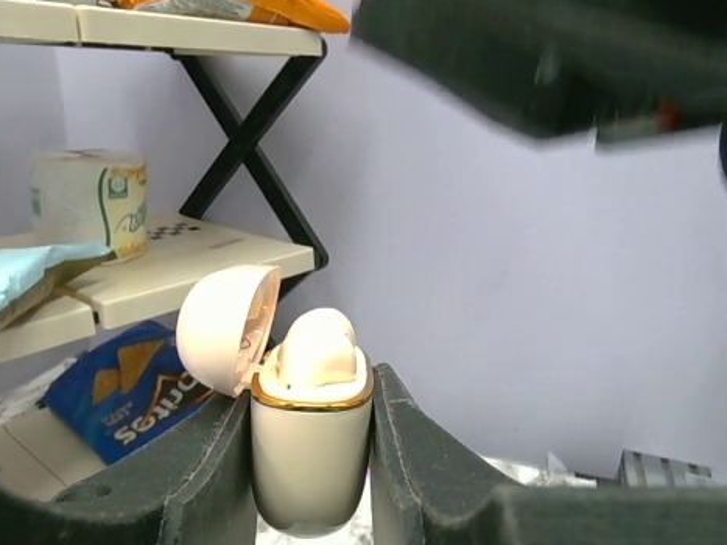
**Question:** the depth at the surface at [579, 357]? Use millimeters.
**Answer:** About 678 mm.

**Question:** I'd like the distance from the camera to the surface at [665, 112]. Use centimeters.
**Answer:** I'd say 17.1 cm.

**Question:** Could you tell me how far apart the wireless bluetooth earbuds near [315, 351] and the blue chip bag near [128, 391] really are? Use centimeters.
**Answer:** About 61.2 cm apart.

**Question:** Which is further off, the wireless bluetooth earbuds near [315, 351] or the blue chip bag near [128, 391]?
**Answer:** Probably the blue chip bag.

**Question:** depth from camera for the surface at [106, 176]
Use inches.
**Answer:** Maybe 20.7 in.

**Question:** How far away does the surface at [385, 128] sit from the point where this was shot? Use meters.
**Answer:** Close to 0.670 m.

